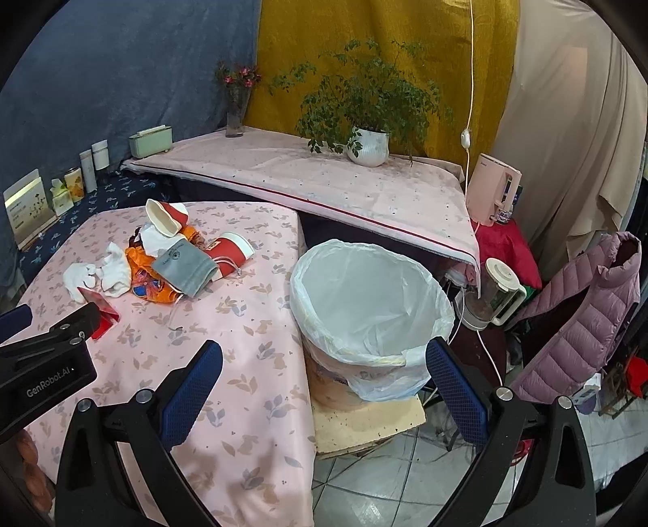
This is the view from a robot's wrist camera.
Q1. How much is the distance from point [374, 71] to the bin @ [371, 312] (mm)?
A1. 766

Q2. I'd like the distance from the camera to the bin @ [371, 312]. Give it in mm.
A2. 533

Q3. Say which is more distant from the camera: point [208, 77] or point [514, 123].
A3. point [208, 77]

Q4. For this image, determine the depth of point [374, 71]. Give it in mm.
A4. 628

Q5. depth check: point [443, 190] beyond point [205, 163]?
A5. Yes.

Q6. Say whether point [450, 457] is located less than 1600 mm from the camera that shot this.
A6. Yes.

Q7. Next, the distance between point [514, 123] and point [178, 160]. Give it in mm.
A7. 1269

Q8. How far from the camera would you say point [178, 160] is (mm)?
A8. 734

